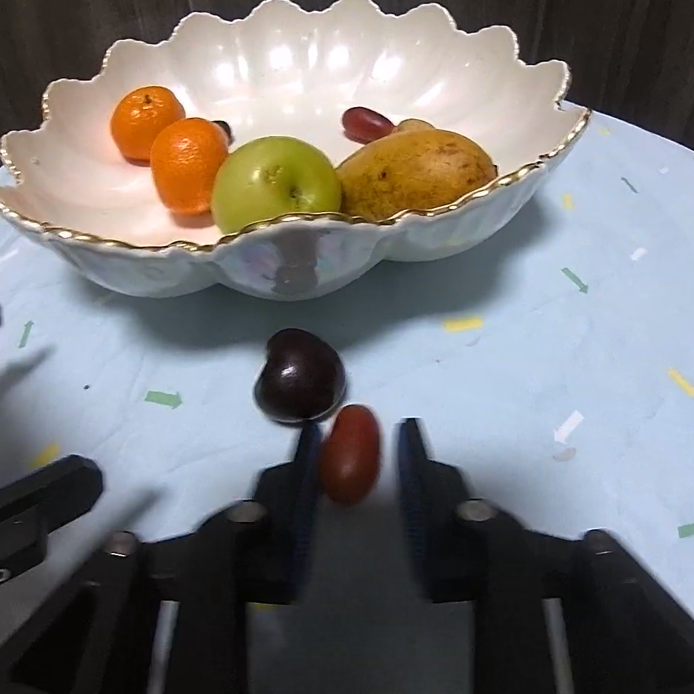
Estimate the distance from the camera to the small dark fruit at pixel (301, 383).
approx. 11.7 cm

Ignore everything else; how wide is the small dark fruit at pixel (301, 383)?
approx. 2.5 cm

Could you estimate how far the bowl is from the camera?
approx. 25.5 cm

